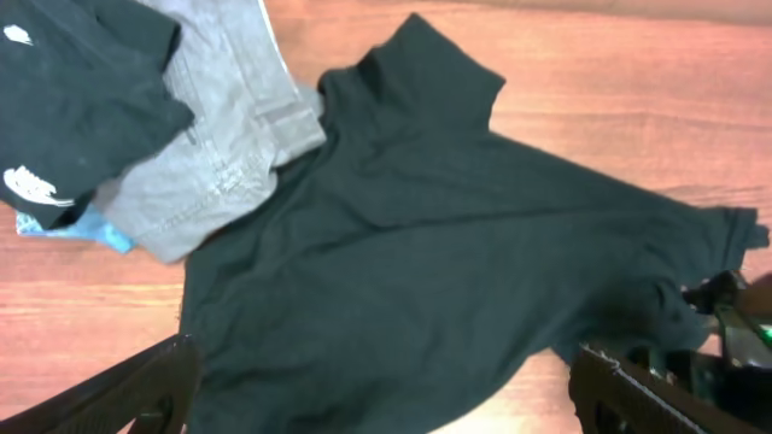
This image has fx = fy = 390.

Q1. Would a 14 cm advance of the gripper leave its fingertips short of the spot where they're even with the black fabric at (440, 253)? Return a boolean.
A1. True

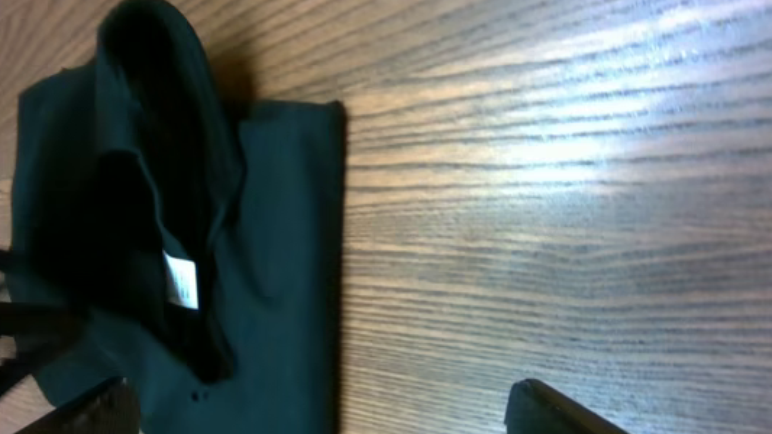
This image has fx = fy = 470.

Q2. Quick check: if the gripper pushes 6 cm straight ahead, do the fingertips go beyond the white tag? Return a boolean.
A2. False

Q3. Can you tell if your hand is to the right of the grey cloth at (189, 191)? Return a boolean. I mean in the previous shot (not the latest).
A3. True

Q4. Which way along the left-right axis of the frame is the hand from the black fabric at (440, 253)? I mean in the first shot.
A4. Left

